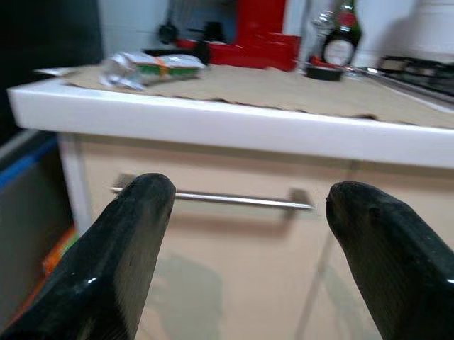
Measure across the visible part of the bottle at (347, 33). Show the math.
True size ≈ 6.9 cm
Endpoints: (333, 28), (360, 38)
Size in pixels = sqrt((360 - 333)^2 + (38 - 28)^2) = 29 px
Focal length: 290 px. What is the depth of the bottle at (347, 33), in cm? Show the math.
Depth = focal length * true size / size in pixels = 290 * 6.9 / 29 = 69.0 cm
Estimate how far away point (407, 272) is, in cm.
6.2
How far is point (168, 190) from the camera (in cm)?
9.6
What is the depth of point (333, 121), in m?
0.263
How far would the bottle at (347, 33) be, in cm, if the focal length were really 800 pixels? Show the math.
Depth = focal length * true size / size in pixels = 800 * 6.9 / 29 = 190.3 cm
